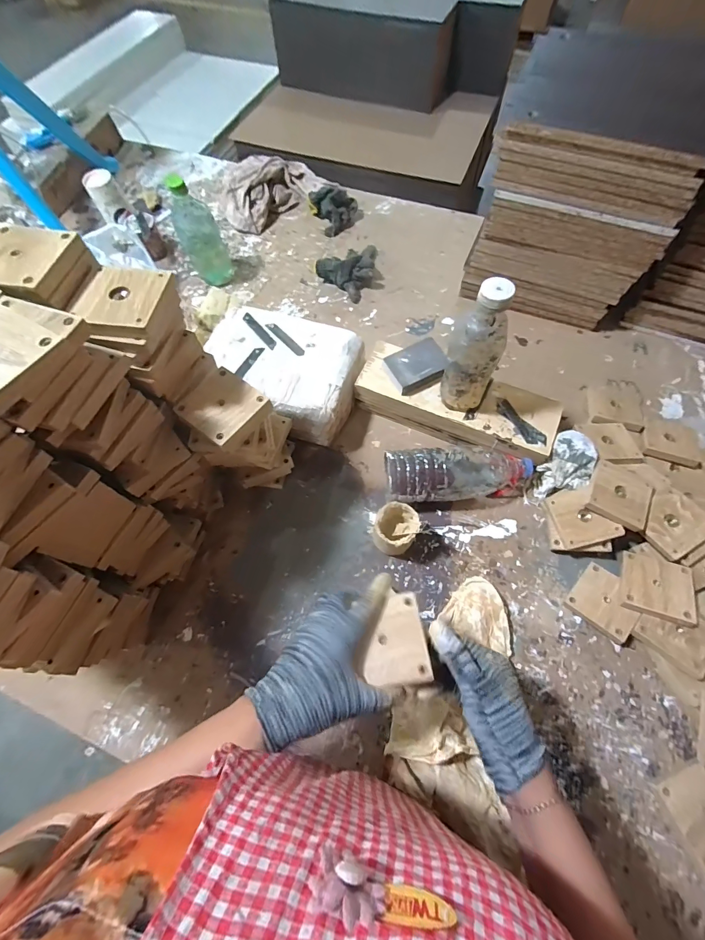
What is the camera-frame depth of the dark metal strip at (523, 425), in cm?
59.1
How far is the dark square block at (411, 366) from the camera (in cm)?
61.4
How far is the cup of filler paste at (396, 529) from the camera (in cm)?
55.5
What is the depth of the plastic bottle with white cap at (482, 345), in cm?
52.0
